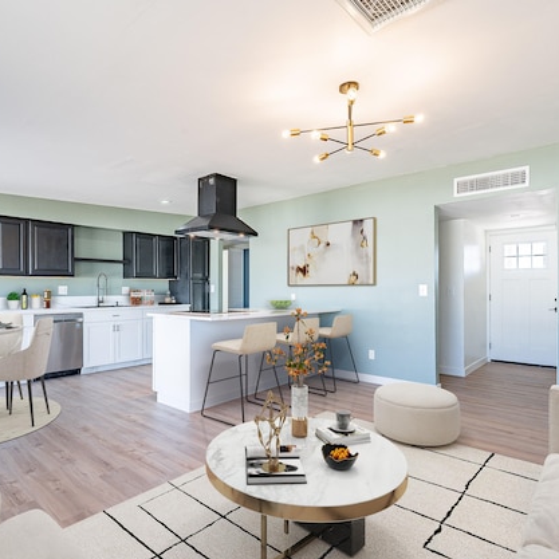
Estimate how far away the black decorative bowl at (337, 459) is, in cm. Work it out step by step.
Opposite edges: (322, 454), (357, 454)
Physical size ≈ 15.1 cm
Size in the image = 357 − 322 = 35 px
Focal length ≈ 390 px
Distance = focal length × physical size ÷ size in the image = 390 × 15.1 ÷ 35 = 168.3 cm
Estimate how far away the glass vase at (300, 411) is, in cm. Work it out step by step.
Opposite edges: (299, 384), (299, 438)
Physical size ≈ 28.9 cm
Size in the image = 438 − 384 = 54 px
Distance = focal length × physical size ÷ size in the image = 390 × 28.9 ÷ 54 = 208.7 cm
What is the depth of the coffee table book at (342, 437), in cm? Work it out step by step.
Opposite edges: (315, 434), (370, 438)
Physical size ≈ 28.6 cm
Size in the image = √((370 − 315)² + (438 − 434)²) = 55 px
Distance = focal length × physical size ÷ size in the image = 390 × 28.6 ÷ 55 = 202.8 cm
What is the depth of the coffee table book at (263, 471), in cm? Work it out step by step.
Opposite edges: (244, 466), (302, 464)
Physical size ≈ 24.7 cm
Size in the image = √((302 − 244)² + (466 − 464)²) = 58 px
Distance = focal length × physical size ÷ size in the image = 390 × 24.7 ÷ 58 = 166.1 cm
